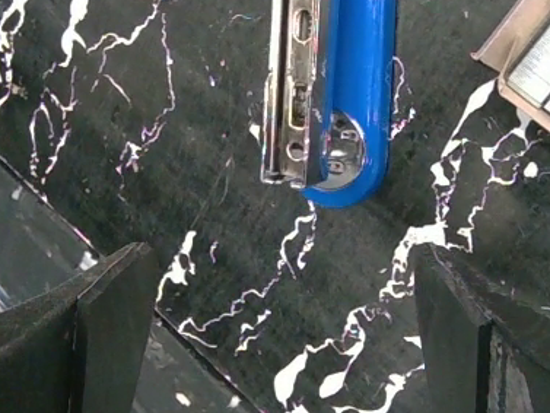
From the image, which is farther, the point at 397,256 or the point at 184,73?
the point at 184,73

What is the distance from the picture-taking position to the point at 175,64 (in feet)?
0.806

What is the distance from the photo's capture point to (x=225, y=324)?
26.2 cm

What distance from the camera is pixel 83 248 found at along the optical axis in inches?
11.78

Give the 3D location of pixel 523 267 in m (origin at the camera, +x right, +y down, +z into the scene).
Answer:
(0.078, 0.019, 0.194)

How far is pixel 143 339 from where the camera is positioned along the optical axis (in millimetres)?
144

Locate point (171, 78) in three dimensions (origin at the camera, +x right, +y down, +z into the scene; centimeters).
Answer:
(-4.0, -5.0, 24.8)

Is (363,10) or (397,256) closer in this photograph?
(363,10)

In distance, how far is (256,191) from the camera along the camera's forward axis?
239 mm

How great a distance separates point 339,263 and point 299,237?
1.8 centimetres

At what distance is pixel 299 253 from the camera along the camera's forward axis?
0.235 metres

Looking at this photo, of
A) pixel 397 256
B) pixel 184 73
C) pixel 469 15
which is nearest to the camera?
pixel 469 15

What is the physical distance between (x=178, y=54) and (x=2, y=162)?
12.7 cm

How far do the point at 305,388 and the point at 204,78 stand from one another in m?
0.126

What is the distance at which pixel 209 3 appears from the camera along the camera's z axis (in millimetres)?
232

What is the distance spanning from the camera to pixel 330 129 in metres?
0.196

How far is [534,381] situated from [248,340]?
0.193m

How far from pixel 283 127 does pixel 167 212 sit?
0.311 feet

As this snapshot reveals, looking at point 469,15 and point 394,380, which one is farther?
point 394,380

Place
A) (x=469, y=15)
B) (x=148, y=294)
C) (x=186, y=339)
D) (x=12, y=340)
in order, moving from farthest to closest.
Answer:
1. (x=186, y=339)
2. (x=469, y=15)
3. (x=148, y=294)
4. (x=12, y=340)

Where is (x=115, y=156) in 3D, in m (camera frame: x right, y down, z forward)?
(-0.067, -0.021, 0.273)

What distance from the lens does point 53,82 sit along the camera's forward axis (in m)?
0.282

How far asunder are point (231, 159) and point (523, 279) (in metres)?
0.113
